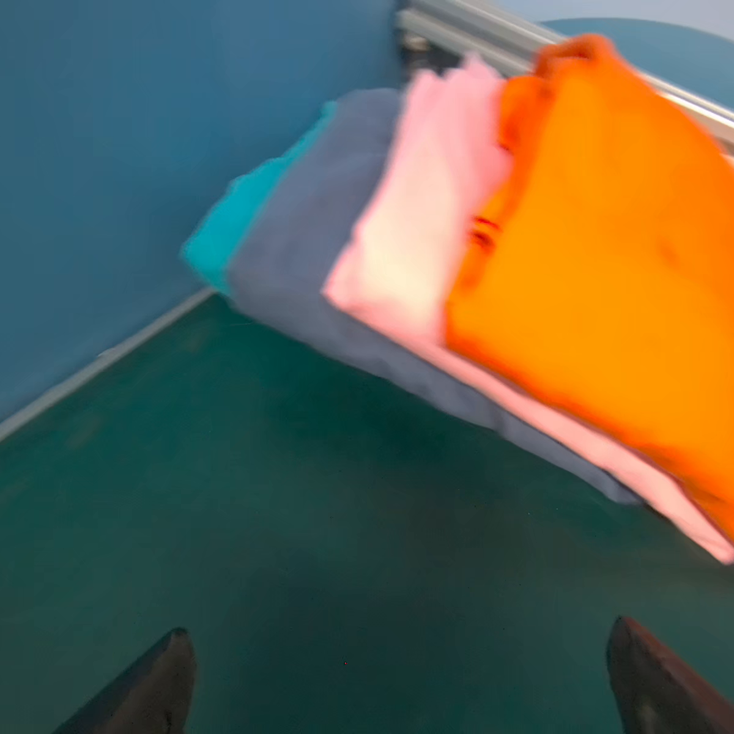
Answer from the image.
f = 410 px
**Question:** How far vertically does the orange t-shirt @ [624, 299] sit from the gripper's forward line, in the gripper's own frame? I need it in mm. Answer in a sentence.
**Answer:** In gripper coordinates, the vertical delta from the gripper's pointing axis to the orange t-shirt @ [624, 299] is 47 mm up.

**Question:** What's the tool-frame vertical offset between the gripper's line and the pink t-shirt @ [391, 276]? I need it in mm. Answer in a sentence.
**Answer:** In the wrist camera image, the vertical offset of the pink t-shirt @ [391, 276] from the gripper's pointing line is 53 mm up.

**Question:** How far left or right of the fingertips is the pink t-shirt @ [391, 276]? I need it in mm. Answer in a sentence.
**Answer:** The TCP must translate sideways to align with the pink t-shirt @ [391, 276], by 2 mm to the left.

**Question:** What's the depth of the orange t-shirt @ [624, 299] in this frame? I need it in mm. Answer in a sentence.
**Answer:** The estimated depth of the orange t-shirt @ [624, 299] from the camera is 136 mm.

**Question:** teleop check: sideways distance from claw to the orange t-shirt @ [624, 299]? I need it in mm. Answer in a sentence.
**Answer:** Lining my fingers up with the orange t-shirt @ [624, 299] takes a sideways move of 75 mm to the right.

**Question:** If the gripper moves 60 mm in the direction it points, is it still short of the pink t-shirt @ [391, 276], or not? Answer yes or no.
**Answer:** yes

